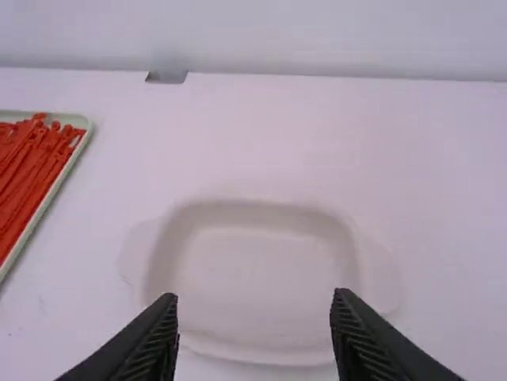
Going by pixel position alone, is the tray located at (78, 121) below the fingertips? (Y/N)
N
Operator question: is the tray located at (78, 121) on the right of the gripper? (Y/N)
N
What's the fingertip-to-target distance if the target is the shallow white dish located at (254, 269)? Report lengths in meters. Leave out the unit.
0.213
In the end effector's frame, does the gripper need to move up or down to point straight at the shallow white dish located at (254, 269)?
down
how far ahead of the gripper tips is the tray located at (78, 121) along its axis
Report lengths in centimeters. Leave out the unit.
36.9
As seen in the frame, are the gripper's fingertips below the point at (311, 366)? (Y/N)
N
